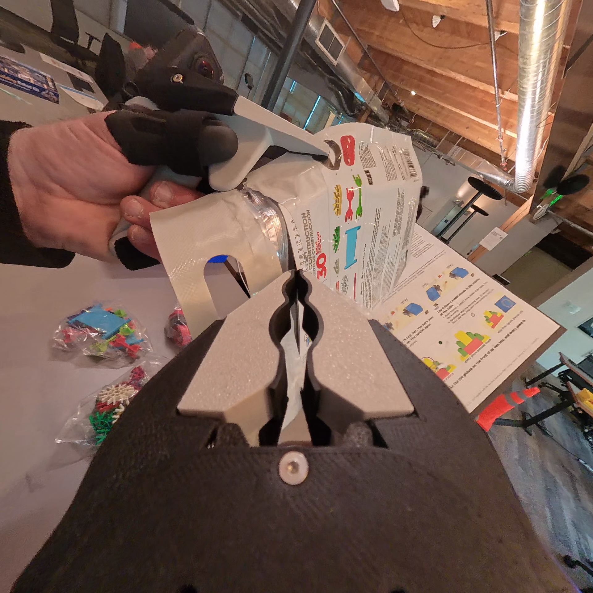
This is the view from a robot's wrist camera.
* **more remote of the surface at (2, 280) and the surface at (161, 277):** the surface at (161, 277)
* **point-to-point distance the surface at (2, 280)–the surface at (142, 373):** 26.7 centimeters
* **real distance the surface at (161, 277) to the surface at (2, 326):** 25.9 centimeters
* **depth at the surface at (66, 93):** 155.7 centimeters
